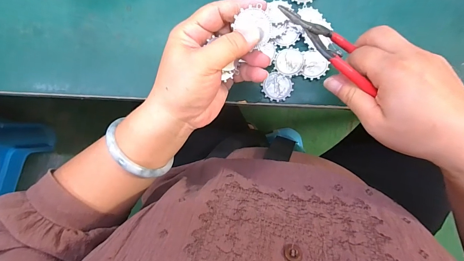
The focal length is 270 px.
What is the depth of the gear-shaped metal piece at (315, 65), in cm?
29.3
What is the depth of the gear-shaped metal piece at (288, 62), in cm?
29.7
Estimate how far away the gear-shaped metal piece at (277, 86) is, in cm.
29.6
